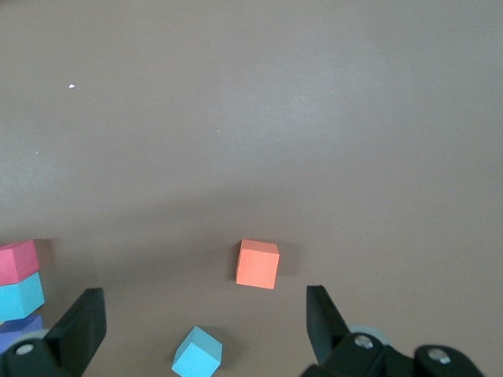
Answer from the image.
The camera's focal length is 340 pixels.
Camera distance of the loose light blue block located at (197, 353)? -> 56.5 centimeters
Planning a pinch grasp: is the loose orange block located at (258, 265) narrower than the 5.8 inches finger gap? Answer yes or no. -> Yes
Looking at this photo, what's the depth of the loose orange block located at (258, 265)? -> 55.2 centimeters
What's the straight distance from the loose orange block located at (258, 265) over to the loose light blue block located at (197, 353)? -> 18.2 centimeters
